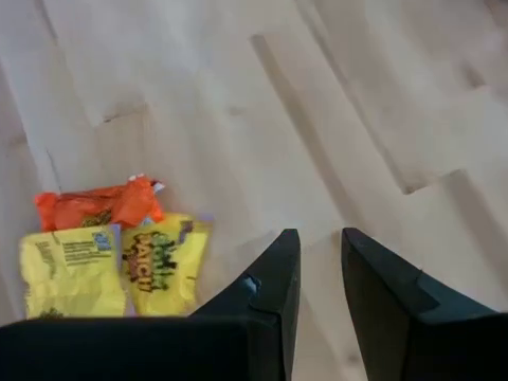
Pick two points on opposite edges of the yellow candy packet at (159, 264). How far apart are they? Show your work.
True size ≈ 5.0 cm
Opposite edges: (123, 264), (199, 264)
Apparent size = 199 - 123 = 76 px
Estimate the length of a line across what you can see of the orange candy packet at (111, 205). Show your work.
True size ≈ 7.3 cm
Opposite edges: (40, 218), (155, 198)
Apparent size = sqrt((155 - 40)^2 + (218 - 198)^2) = 117 px
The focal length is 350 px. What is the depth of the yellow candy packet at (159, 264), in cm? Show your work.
Depth = focal length * true size / apparent size = 350 * 5.0 / 76 = 23.0 cm
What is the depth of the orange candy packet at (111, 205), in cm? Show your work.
Depth = focal length * true size / apparent size = 350 * 7.3 / 117 = 21.8 cm
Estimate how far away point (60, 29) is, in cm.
26.4
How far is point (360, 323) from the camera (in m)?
0.09
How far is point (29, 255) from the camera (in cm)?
21.8
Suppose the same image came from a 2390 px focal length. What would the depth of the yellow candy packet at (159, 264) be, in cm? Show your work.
Depth = focal length * true size / apparent size = 2390 * 5.0 / 76 = 157.2 cm
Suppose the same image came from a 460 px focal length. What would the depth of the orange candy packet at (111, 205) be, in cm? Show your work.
Depth = focal length * true size / apparent size = 460 * 7.3 / 117 = 28.7 cm
